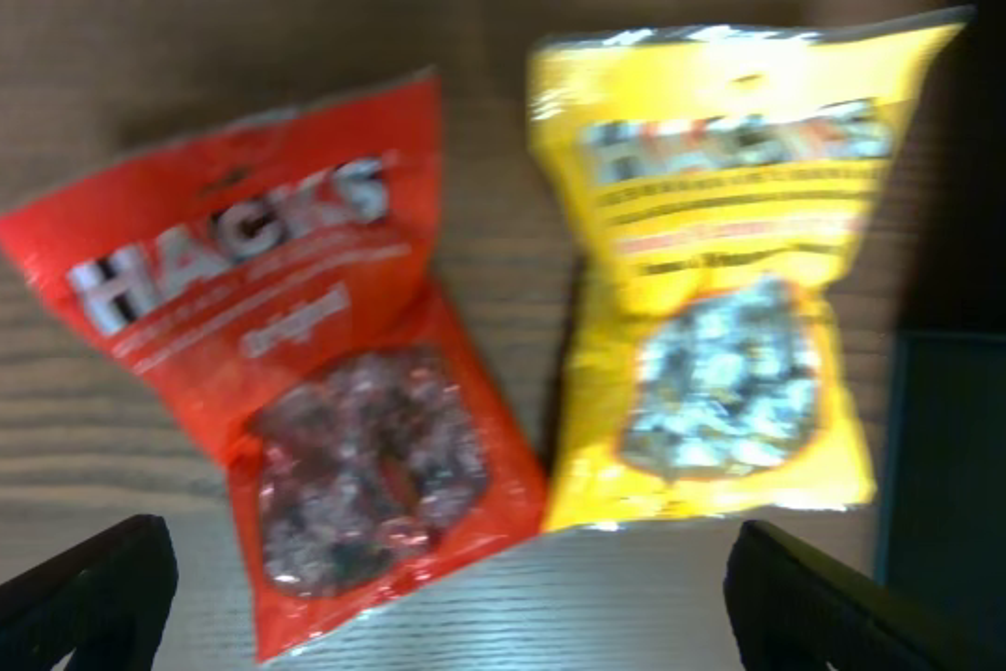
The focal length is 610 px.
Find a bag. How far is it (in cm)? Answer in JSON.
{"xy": [228, 258], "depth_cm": 15.9}
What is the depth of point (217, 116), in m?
0.200
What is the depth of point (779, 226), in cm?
17.5
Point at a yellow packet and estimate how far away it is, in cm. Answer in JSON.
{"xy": [721, 129], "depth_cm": 17.3}
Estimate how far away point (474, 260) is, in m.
0.213
